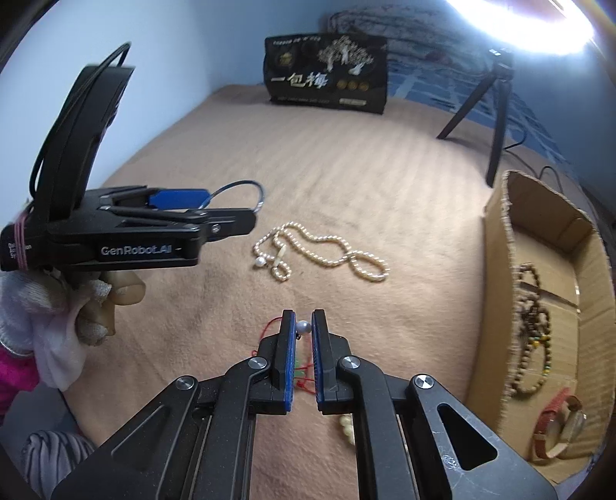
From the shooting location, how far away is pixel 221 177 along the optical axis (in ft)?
0.934

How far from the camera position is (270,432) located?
127 millimetres

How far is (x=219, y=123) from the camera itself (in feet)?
1.296

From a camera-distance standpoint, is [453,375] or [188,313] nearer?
[453,375]

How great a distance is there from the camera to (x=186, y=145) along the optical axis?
36.1 centimetres

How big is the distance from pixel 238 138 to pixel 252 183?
139 mm

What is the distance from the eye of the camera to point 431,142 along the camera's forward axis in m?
0.292

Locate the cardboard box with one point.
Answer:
[539, 246]

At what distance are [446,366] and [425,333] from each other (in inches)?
1.22

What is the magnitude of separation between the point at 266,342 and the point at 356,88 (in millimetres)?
414

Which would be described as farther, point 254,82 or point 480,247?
point 254,82

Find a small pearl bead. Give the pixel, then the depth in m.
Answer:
[302, 327], 0.125 m

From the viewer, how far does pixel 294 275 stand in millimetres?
192

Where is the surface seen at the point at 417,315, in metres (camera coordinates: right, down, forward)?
(0.086, 0.045, 0.160)

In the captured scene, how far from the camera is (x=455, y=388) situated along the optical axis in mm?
123

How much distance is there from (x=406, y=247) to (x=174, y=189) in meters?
0.211

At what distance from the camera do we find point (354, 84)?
32.3cm

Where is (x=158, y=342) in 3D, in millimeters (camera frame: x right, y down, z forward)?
(-128, 77, 170)

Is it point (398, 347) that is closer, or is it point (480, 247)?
point (398, 347)
